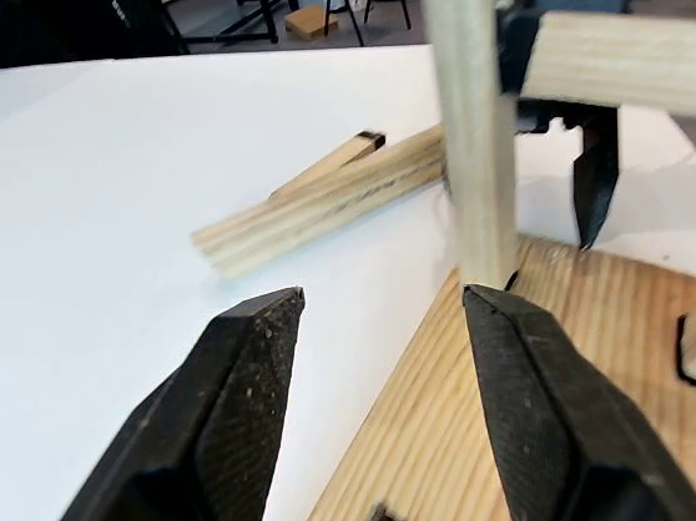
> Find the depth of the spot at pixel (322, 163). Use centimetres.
Somewhere near 30 centimetres.
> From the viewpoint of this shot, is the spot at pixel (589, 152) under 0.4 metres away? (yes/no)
yes
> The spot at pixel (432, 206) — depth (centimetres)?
Approximately 29 centimetres.
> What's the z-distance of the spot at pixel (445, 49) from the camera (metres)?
0.14 metres or so.
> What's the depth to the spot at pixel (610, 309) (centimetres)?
Estimated at 20 centimetres.
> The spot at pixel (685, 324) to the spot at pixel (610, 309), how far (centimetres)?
About 3 centimetres.
